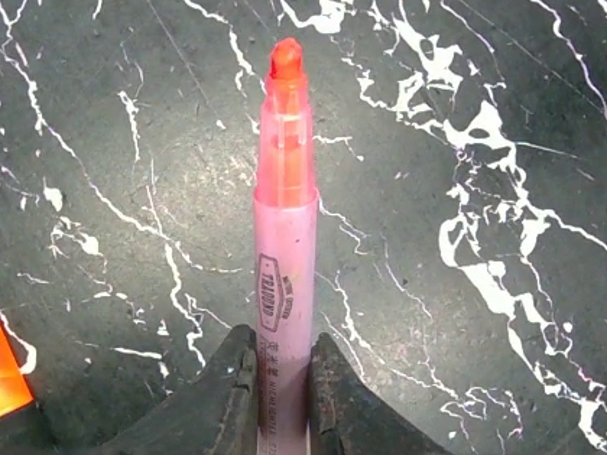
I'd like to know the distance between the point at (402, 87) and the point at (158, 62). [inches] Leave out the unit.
4.0

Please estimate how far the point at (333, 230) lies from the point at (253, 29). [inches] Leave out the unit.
3.5

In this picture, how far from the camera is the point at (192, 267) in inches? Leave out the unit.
9.5

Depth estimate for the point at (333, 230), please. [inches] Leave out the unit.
10.1

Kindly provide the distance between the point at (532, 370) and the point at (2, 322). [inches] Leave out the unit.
8.6

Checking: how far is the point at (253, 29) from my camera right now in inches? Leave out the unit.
10.2

